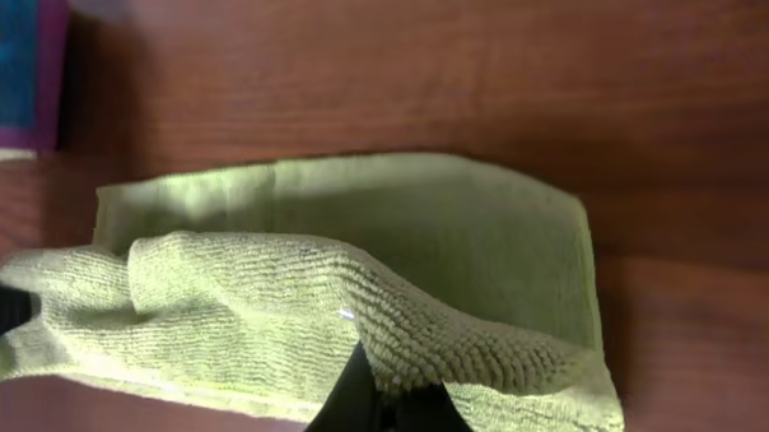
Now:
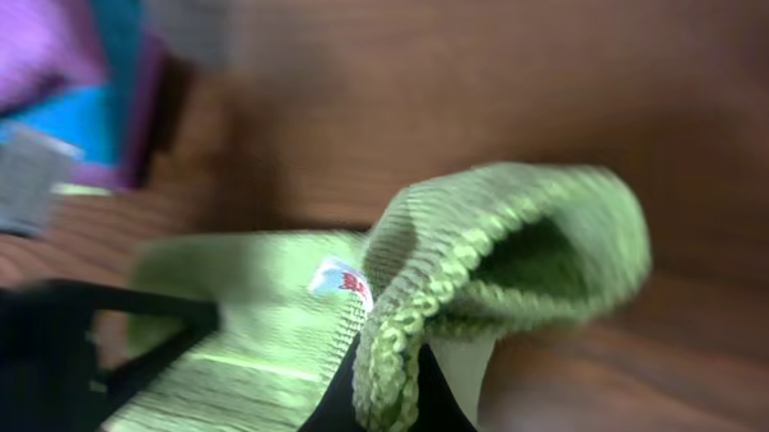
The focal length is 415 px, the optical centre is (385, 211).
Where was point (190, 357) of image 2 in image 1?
hidden
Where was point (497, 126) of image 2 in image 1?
[363, 59]
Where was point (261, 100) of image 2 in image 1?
[163, 51]
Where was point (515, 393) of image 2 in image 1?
hidden
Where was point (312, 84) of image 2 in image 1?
[207, 32]
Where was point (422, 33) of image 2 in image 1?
out of view
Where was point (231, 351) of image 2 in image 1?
hidden
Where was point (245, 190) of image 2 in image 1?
[155, 139]
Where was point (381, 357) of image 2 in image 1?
on the gripper
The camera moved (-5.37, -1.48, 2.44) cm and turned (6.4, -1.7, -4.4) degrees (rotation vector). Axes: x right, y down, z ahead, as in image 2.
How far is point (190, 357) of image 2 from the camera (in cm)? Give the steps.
Match in image 1: hidden, so can't triangulate
Depth ~ 22.1 cm
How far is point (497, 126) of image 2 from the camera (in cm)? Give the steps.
Match in image 1: (363, 59)
Lens distortion: small
Without the rotation = (363, 59) rotated by (-6.4, 1.7, 4.4) degrees = (385, 109)
Shift in x = 385 - 497 = -112 px
Pixels from centre = 385 - 385 = 0 px
Depth = (focal length * move right - pixels from centre * move ahead) / shift = (415 * (-5.37) - 0 * 2.44) / (-112) = (-2228.55 - 0) / (-112) = -2228.55 / (-112) = 19.9 cm
